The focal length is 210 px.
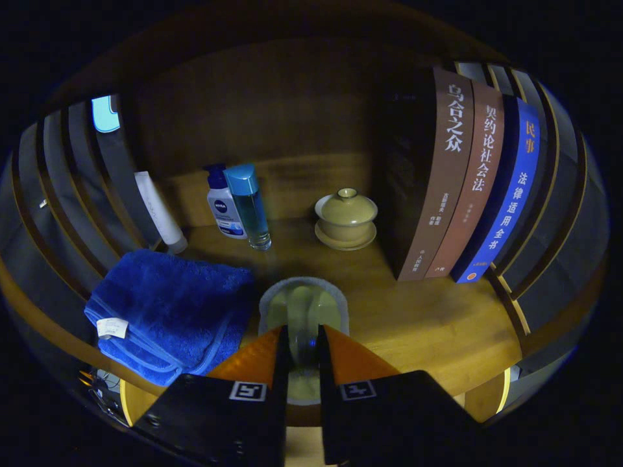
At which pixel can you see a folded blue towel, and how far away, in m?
[169, 311], 0.148 m

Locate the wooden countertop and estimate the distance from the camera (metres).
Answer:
[435, 325], 0.179 metres

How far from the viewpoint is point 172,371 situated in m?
0.116

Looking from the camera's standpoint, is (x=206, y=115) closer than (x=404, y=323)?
No

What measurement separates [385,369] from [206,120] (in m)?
0.358

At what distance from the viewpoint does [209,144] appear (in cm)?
26.4

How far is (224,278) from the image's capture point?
0.190m

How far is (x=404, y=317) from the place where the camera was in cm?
19.5

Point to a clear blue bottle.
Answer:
(250, 204)

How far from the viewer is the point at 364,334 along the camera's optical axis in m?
0.185

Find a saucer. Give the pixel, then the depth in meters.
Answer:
[346, 246], 0.277 meters

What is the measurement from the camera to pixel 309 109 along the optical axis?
238mm

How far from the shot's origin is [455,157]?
13.0cm

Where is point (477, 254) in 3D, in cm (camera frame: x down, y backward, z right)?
(2.4, -18.2, 18.5)

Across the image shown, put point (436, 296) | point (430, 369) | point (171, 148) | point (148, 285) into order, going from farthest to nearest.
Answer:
point (171, 148) → point (436, 296) → point (148, 285) → point (430, 369)

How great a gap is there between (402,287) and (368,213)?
0.111 m

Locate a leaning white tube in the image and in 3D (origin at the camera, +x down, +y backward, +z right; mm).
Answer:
(159, 211), at (-40, -254, -222)

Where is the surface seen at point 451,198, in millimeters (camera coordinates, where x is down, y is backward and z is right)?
(-37, -156, 124)

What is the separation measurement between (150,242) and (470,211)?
442 millimetres

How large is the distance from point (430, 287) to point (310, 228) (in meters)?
0.200

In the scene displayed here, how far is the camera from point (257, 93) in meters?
0.218

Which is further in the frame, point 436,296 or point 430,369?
point 436,296
